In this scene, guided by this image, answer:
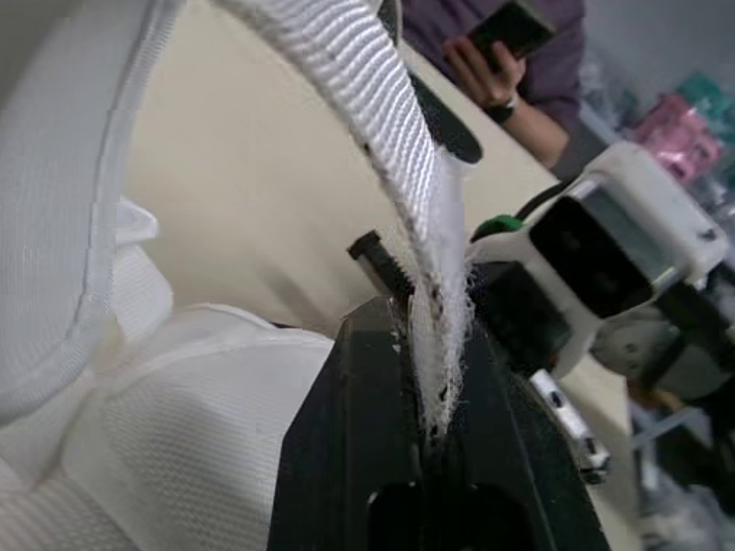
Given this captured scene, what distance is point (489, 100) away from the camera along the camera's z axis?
0.873 m

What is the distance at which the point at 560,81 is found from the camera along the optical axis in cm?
103.6

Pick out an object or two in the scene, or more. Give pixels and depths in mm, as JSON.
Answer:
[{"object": "white strap", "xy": [372, 61], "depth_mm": 64}]

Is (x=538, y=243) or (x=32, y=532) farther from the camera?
(x=538, y=243)

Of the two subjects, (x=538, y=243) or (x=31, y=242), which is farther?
(x=538, y=243)

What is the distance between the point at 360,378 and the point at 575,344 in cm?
16.6

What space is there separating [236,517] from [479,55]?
846mm

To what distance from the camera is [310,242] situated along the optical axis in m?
0.281

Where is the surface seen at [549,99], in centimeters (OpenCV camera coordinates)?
(32.9, -32.0, 103.8)

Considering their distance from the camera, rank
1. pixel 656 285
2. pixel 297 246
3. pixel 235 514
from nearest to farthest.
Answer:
pixel 235 514
pixel 656 285
pixel 297 246

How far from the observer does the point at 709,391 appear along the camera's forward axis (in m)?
0.278

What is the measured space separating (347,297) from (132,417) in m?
0.175

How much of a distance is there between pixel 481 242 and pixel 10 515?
0.192 metres

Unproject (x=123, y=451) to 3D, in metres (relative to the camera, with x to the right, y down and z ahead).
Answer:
(-0.042, 0.030, 0.096)

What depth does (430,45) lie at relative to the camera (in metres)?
0.912

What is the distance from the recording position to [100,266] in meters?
0.112

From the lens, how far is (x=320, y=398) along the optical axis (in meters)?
0.068

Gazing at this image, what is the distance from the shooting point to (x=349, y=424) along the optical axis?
0.062 metres
